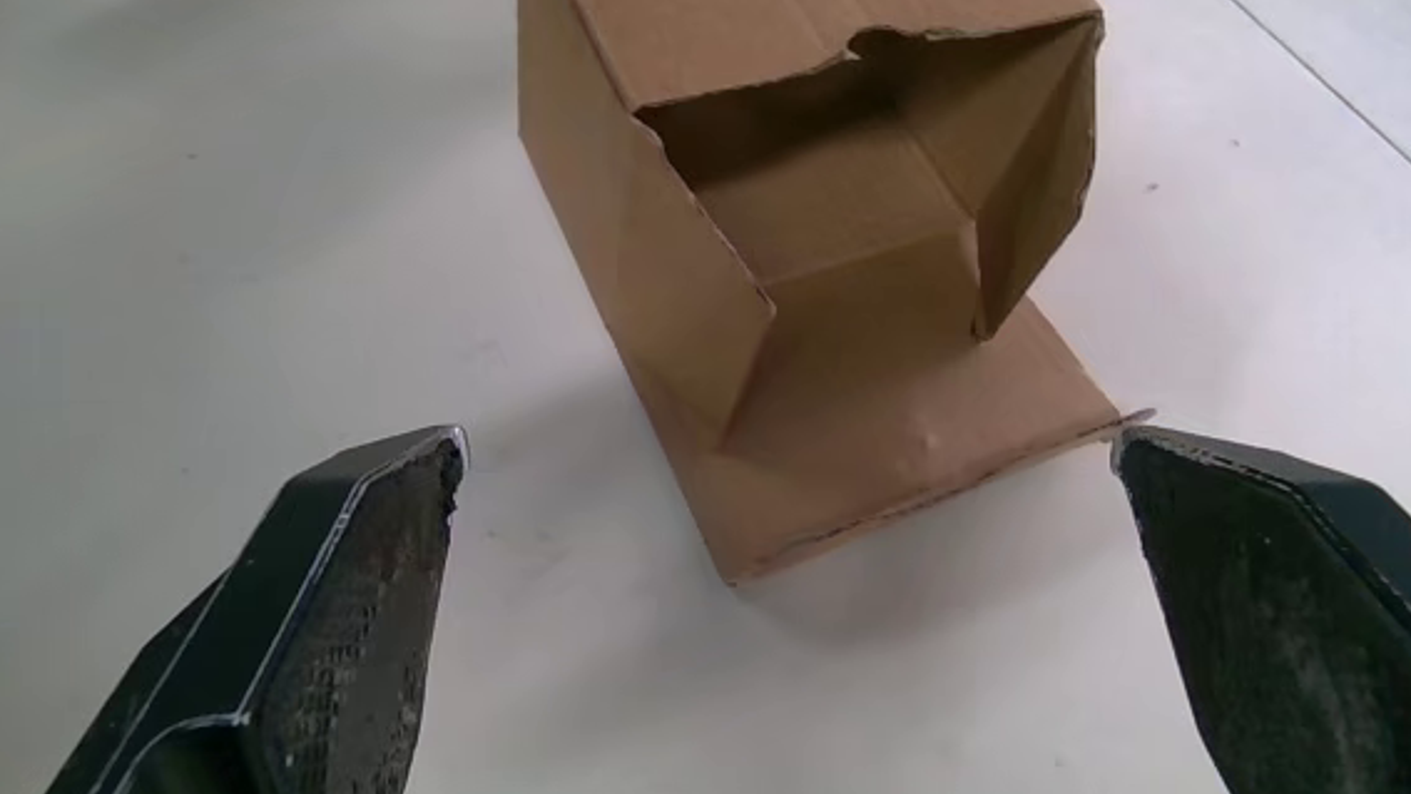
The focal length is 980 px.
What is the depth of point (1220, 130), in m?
0.31
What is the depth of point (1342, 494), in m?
0.07
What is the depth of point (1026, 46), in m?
0.21
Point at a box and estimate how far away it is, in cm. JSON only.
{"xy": [810, 46], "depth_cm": 19.8}
